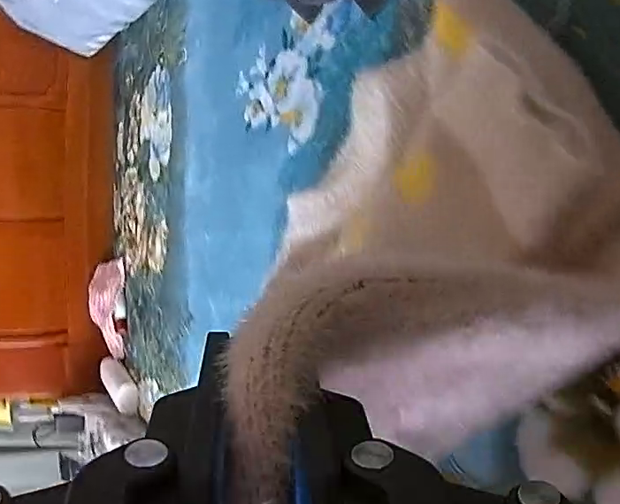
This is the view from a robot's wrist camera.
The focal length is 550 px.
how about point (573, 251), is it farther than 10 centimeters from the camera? yes
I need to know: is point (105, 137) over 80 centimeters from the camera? yes
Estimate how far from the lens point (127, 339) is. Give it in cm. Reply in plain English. Seen from the camera, point (127, 339) lies at a depth of 106.1 centimeters.
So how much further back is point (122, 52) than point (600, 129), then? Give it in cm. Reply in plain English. The difference in camera distance, point (122, 52) minus point (600, 129), is 90.3 centimeters.
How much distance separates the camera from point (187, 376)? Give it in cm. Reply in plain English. The photo places point (187, 376) at a depth of 76.2 centimeters.
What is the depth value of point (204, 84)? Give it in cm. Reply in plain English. From where the picture was taken, point (204, 84) is about 68.9 centimeters away.
